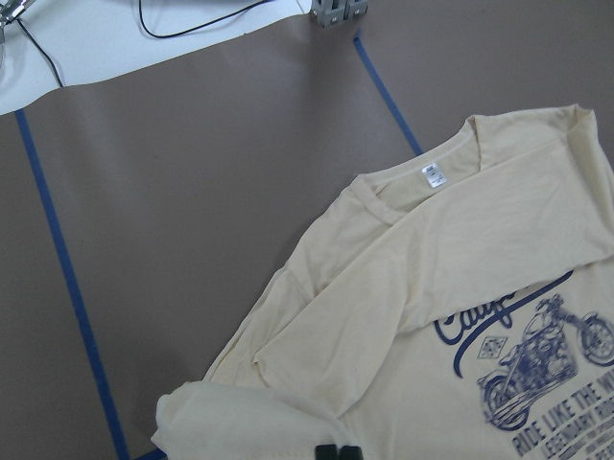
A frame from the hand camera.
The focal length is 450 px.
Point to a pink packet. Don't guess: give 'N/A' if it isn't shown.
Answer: N/A
the depth at the point at (35, 170)?
Answer: From the viewpoint of this photo, the point at (35, 170) is 18.8 in away.
How far into the scene is the shirt near (480, 288), counting from the camera? Don't guess: give 'N/A' if it isn't shown.
Answer: Measured from the camera, the shirt near (480, 288) is 18.4 in away.
